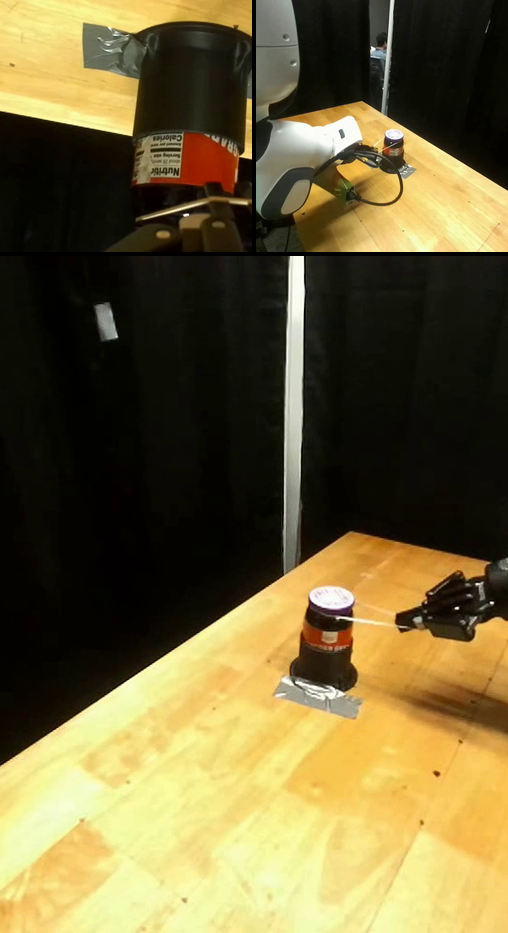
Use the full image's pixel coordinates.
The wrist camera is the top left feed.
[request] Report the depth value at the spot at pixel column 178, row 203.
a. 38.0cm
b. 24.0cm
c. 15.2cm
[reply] b
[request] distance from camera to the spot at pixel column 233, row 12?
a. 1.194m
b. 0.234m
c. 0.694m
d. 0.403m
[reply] b
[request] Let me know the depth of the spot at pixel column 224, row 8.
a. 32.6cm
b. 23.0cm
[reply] b
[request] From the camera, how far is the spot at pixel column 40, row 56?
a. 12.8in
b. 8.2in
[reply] a
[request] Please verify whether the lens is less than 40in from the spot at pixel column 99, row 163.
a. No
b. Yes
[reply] b
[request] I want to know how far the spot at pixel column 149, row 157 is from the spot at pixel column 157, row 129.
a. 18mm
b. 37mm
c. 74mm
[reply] a
